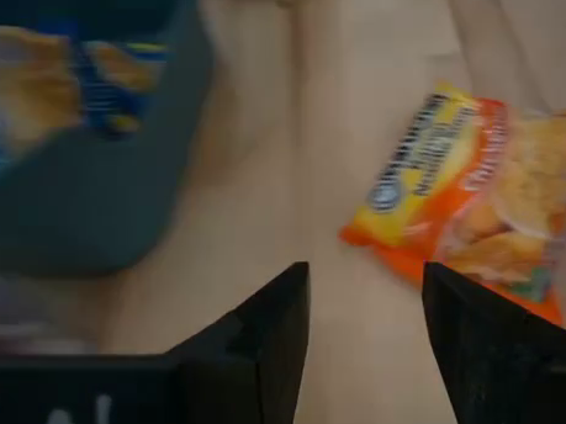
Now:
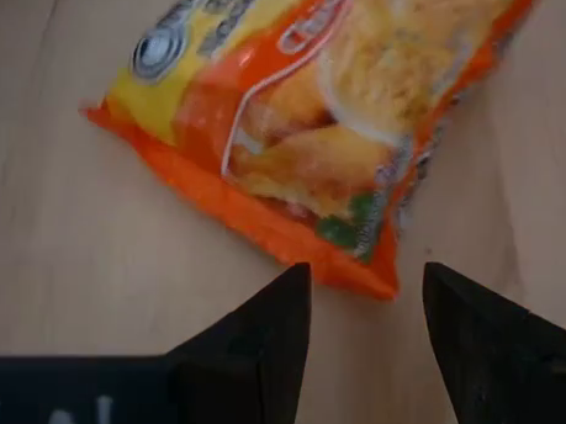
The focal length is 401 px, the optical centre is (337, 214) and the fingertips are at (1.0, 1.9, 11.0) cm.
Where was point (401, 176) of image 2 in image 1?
[554, 255]
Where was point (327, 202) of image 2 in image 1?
[512, 274]
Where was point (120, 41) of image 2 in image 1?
[347, 188]
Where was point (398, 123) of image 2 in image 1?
[547, 225]
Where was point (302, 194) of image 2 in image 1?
[496, 270]
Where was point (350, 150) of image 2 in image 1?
[522, 243]
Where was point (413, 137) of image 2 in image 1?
[556, 232]
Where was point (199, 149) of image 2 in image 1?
[422, 250]
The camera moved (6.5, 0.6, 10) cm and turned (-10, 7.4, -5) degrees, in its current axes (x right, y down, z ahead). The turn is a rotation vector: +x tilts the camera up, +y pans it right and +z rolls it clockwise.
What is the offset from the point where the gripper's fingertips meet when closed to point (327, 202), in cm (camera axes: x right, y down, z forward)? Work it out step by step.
Match in image 1: (512, 274)
Lens distortion: small
With the camera's turn undone = (512, 274) rotated by (10, -7.4, 5) degrees = (449, 214)
Shift in x = 449 − 327 = 122 px
Pixels from centre = 449 − 337 = 112 px
Depth = (focal length × move right − pixels from centre × move ahead) ÷ shift = (401 × 6.5 − 112 × 10) ÷ 122 = (2606.5 − 1120) ÷ 122 = 1486.5 ÷ 122 = 12.2 cm
Right of the camera = (x − centre x) × depth ÷ focal length = (327 − 337) × 12.2 ÷ 401 = -0.3 cm
Down from the camera = (y − centre y) × depth ÷ focal length = (202 − 214) × 12.2 ÷ 401 = -0.4 cm
Offset = (right, down, depth) − fingertips = (-0.3, -0.4, 12.2) − (1.0, 1.9, 11.0) = (-1.3, -2.3, 1.2) cm
Would closing now pinch that exact spot? no
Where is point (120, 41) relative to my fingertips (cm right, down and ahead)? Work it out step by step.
Match in image 1: (347, 188)
Lens distortion: small
With the camera's turn undone = (347, 188) rotated by (10, -7.4, 5) degrees = (300, 115)
Shift in x = 300 − 120 = 180 px
Pixels from centre = 300 − 337 = -37 px
Depth = (focal length × move right − pixels from centre × move ahead) ÷ shift = (401 × 6.5 − (-37) × 10) ÷ 180 = (2606.5 − (-370)) ÷ 180 = 2976.5 ÷ 180 = 16.5 cm
Right of the camera ≈ -9.0 cm
Down from the camera ≈ -7.3 cm
Offset = (right, down, depth) − fingertips = (-9.0, -7.3, 16.5) − (1.0, 1.9, 11.0) = (-10.0, -9.2, 5.5) cm
Would closing now pinch that exact spot? no
